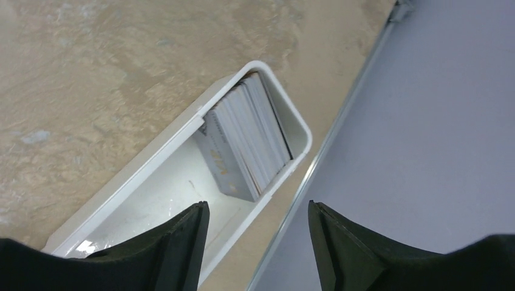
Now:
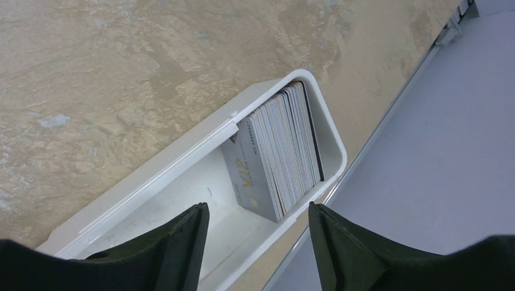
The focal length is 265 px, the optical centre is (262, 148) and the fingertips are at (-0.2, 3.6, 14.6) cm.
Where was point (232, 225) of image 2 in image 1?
[216, 211]
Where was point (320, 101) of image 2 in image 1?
[277, 87]
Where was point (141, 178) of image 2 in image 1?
[124, 177]
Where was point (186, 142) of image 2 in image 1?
[160, 141]
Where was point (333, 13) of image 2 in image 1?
[284, 5]
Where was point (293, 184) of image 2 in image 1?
[265, 166]
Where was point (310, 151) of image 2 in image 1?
[276, 134]
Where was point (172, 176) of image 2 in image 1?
[147, 172]
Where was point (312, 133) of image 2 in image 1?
[275, 117]
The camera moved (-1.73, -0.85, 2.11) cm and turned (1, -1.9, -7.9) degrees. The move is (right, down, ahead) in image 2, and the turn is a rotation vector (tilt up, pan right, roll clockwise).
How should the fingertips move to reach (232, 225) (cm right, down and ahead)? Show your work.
In image 1: (216, 211)
Lens distortion: small
With the camera's turn undone = (216, 211) rotated by (-1, 1.9, 7.9) degrees = (216, 209)
Shift in x = 216 - 232 = -16 px
Pixels from centre = 216 - 262 = -46 px
Depth = (focal length * move right - pixels from centre * move ahead) / shift = (265 * (-1.73) - (-46) * 2.11) / (-16) = (-458.45 - (-97.06)) / (-16) = -361.39 / (-16) = 22.6 cm
Right of the camera = (x - centre x) * depth / focal length = (232 - 262) * 22.6 / 265 = -2.6 cm
Down from the camera = (y - centre y) * depth / focal length = (225 - 148) * 22.6 / 265 = 6.6 cm
Offset = (right, down, depth) - fingertips = (-2.6, 6.6, 22.6) - (-0.2, 3.6, 14.6) = (-2.4, 3.0, 8.0) cm
If I closed now, would that point be between the fingertips? no
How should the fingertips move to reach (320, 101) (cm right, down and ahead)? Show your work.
In image 1: (277, 87)
Lens distortion: small
With the camera's turn undone = (277, 87) rotated by (-1, 1.9, 7.9) degrees = (294, 95)
Shift in x = 294 - 320 = -26 px
Pixels from centre = 294 - 262 = 32 px
Depth = (focal length * move right - pixels from centre * move ahead) / shift = (265 * (-1.73) - 32 * 2.11) / (-26) = (-458.45 - 67.52) / (-26) = -525.97 / (-26) = 20.2 cm
Right of the camera = (x - centre x) * depth / focal length = (320 - 262) * 20.2 / 265 = 4.4 cm
Down from the camera = (y - centre y) * depth / focal length = (101 - 148) * 20.2 / 265 = -3.6 cm
Offset = (right, down, depth) - fingertips = (4.4, -3.6, 20.2) - (-0.2, 3.6, 14.6) = (4.6, -7.2, 5.6) cm
If I closed now, would that point be between the fingertips? no
